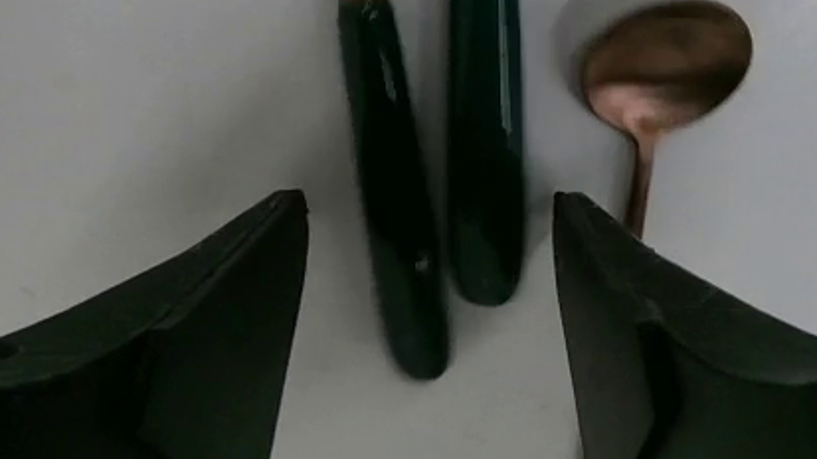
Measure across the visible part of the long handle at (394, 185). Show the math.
Real span: about 1.2 cm
Opposite edges: (362, 190), (427, 180)
Apparent span = sqrt((427 - 362)^2 + (190 - 180)^2) = 66 px
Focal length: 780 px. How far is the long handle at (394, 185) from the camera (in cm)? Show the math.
Depth = focal length * real span / apparent span = 780 * 1.2 / 66 = 14.2 cm
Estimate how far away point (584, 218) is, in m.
0.12
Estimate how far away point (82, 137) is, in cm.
14.5
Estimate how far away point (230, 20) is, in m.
0.14
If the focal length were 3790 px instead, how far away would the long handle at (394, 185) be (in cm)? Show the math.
Depth = focal length * real span / apparent span = 3790 * 1.2 / 66 = 68.9 cm
